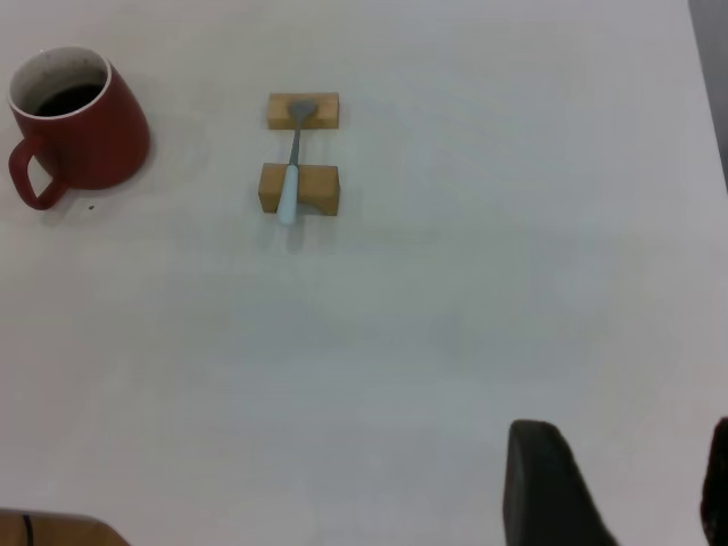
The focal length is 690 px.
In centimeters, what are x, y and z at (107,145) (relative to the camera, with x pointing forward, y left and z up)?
(54.2, 19.5, 10.4)

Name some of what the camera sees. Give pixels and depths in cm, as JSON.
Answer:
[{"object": "spoon", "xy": [290, 171], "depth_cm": 54.1}, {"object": "cup", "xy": [80, 120], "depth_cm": 51.4}]

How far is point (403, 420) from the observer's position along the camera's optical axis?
0.469 meters

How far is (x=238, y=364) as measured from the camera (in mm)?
493

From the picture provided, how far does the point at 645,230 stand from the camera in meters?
0.537

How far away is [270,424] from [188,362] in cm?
7.7

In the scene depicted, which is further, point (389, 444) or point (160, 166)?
point (160, 166)

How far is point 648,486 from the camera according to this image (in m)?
0.444

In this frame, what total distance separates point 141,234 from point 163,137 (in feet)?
0.324

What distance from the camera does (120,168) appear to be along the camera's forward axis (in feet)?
1.852

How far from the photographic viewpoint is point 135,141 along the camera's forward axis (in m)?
0.566

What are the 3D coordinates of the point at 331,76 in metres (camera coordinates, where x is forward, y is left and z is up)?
(0.624, 0.024, 0.182)

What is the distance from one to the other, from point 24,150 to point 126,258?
108 mm

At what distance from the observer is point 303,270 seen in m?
0.529

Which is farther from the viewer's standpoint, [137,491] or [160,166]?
[160,166]

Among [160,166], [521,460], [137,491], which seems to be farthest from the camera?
[160,166]

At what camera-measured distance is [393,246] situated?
53.7 cm
